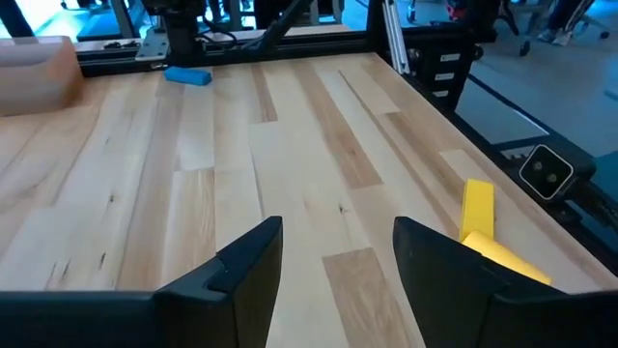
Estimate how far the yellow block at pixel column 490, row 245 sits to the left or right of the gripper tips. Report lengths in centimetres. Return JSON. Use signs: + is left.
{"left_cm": -12.9}
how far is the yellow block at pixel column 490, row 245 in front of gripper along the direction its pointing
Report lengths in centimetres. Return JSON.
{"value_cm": 11.4}
